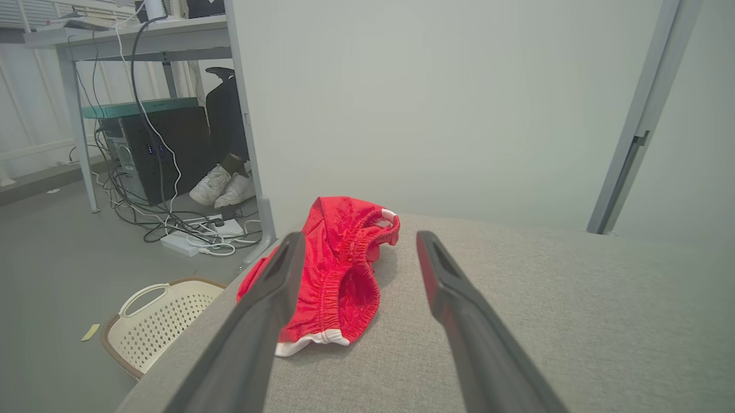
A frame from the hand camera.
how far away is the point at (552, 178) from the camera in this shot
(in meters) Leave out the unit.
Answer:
0.692
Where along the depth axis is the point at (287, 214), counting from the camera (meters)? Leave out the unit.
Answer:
0.959
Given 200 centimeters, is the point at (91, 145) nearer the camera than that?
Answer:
Yes.
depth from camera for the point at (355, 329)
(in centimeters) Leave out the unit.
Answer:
26.8
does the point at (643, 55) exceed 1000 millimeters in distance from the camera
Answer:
No.
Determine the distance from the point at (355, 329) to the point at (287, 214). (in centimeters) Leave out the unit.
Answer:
74.8
